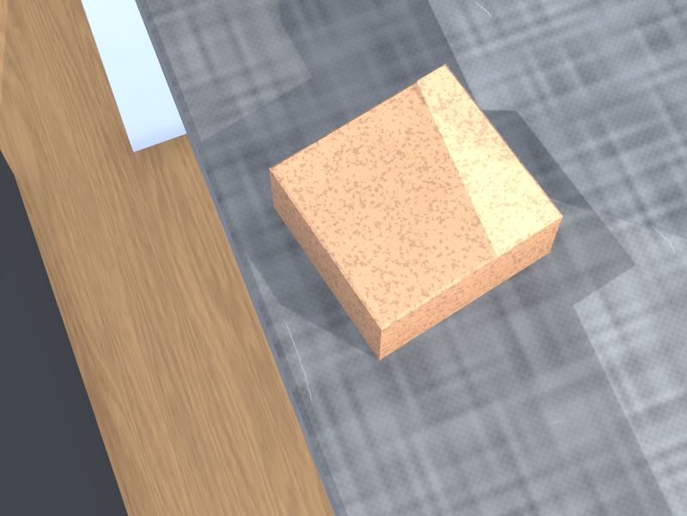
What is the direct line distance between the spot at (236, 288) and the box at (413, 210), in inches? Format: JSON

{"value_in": 38}

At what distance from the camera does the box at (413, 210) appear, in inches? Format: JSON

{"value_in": 16}

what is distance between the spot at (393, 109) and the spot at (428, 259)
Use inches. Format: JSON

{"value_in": 2}

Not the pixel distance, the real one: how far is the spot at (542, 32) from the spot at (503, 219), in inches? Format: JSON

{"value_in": 3}

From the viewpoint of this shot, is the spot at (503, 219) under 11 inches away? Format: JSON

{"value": false}

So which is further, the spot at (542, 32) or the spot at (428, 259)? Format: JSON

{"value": "spot at (542, 32)"}

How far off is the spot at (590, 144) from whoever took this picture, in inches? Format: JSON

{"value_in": 18}

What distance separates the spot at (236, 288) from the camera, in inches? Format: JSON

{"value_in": 53}

